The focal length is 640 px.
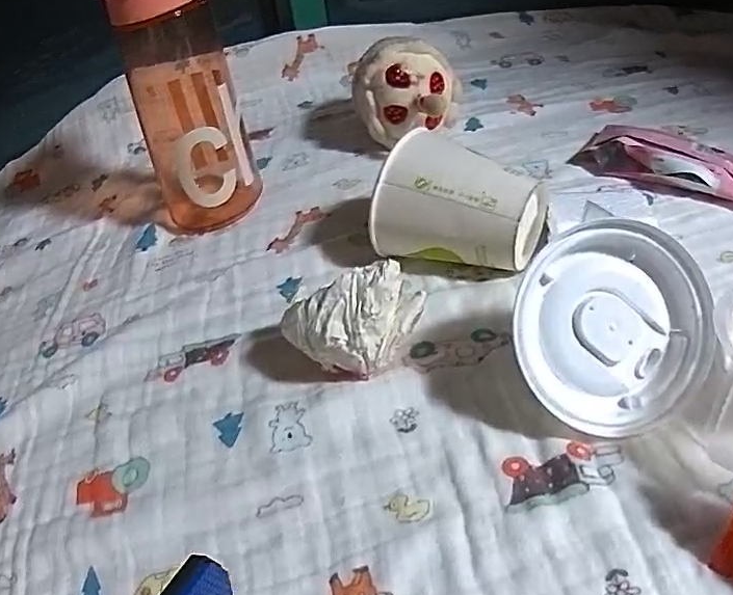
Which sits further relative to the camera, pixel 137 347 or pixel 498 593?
pixel 137 347

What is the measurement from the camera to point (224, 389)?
327 mm

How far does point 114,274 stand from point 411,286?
0.222 metres

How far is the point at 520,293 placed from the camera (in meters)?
0.260

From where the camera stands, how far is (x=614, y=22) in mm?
657

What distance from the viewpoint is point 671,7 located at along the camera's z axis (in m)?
0.682

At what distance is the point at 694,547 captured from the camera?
8.19 inches

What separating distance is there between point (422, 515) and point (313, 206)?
263 millimetres

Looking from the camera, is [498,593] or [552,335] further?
[552,335]

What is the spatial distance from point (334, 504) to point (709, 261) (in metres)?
0.251

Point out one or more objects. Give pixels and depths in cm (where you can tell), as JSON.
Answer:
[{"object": "orange water bottle", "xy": [177, 97]}, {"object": "pink wrapper", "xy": [671, 164], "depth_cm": 38.1}, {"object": "white cup lid", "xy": [613, 330], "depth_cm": 26.7}, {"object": "tipped paper cup", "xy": [457, 211], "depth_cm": 33.6}, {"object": "crumpled tissue", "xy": [354, 325], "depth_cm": 28.8}, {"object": "printed white cloth", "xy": [385, 502], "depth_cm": 25.7}]

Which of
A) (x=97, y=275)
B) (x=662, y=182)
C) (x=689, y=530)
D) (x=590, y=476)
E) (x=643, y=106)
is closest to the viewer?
(x=689, y=530)

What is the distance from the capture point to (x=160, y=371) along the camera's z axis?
350 mm

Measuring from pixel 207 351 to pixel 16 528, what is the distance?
0.478ft

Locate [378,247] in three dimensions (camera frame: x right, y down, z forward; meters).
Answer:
(0.007, -0.029, 0.369)

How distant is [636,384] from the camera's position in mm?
271

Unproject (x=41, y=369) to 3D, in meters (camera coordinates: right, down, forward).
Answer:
(-0.214, 0.039, 0.378)

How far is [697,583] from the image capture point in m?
0.197
